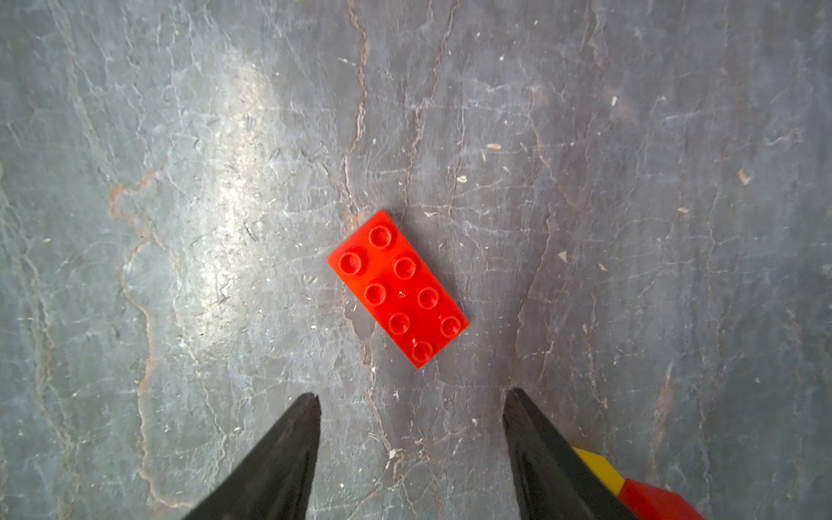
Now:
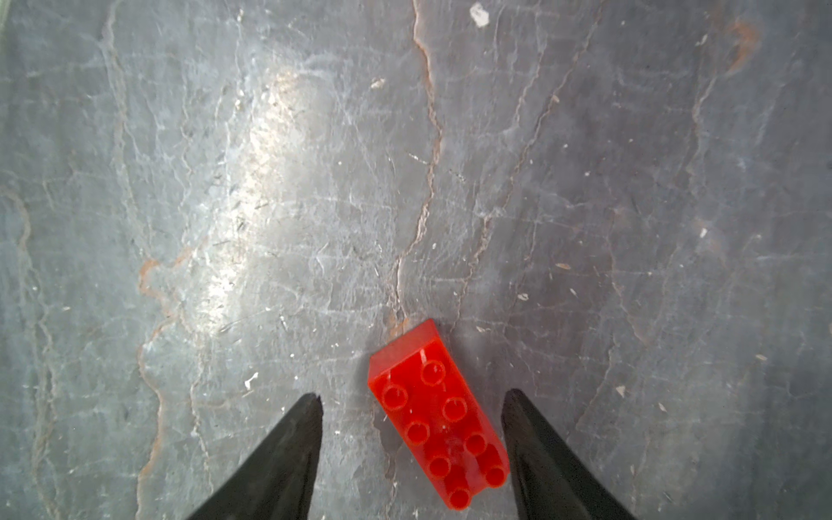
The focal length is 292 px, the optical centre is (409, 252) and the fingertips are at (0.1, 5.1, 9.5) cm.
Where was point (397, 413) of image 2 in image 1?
[354, 278]
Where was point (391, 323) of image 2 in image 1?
[346, 218]
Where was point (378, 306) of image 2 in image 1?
[332, 203]
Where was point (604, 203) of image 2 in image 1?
[521, 84]
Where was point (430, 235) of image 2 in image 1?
[369, 131]
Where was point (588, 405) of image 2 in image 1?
[536, 273]
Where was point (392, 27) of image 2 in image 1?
out of view
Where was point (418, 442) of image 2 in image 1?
[377, 303]
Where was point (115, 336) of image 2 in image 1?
[95, 261]
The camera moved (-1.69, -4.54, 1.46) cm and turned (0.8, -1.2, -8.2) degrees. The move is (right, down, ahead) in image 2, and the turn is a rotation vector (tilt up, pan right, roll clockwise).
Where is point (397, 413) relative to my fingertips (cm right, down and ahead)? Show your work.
In image 1: (354, 278)
Lens distortion: small
Without the rotation = (354, 278) rotated by (-0.8, 1.2, 8.2) degrees = (357, 274)
Disparity in y = 274 - 413 = -139 px
Pixels from centre = 274 - 252 = 22 px
Depth = (focal length × move down - pixels from centre × move ahead) / disparity = (292 × (-4.54) - 22 × 1.46) / (-139) = (-1325.68 - 32.12) / (-139) = -1357.8 / (-139) = 9.8 cm
Right of the camera ≈ -0.4 cm
Down from the camera ≈ 5.1 cm
From the fingertips = (right, down, depth) - fingertips = (-0.4, 5.1, 9.8) - (0.1, 5.1, 9.5) = (-0.5, 0.0, 0.3) cm
If I closed now, would that point be between the fingertips? yes
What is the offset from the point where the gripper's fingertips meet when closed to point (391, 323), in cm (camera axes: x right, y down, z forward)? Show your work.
In image 1: (346, 218)
Lens distortion: small
Without the rotation = (346, 218) rotated by (-0.8, 1.2, 8.2) degrees = (358, 214)
Disparity in y = 214 - 323 = -109 px
Pixels from centre = 214 - 252 = -38 px
Depth = (focal length × move down - pixels from centre × move ahead) / disparity = (292 × (-4.54) - (-38) × 1.46) / (-109) = (-1325.68 - (-55.48)) / (-109) = -1270.2 / (-109) = 11.7 cm
Right of the camera ≈ -0.8 cm
Down from the camera ≈ 2.7 cm
From the fingertips = (right, down, depth) - fingertips = (-0.8, 2.7, 11.7) - (0.1, 5.1, 9.5) = (-0.9, -2.4, 2.2) cm
If I closed now, would that point be between the fingertips? no
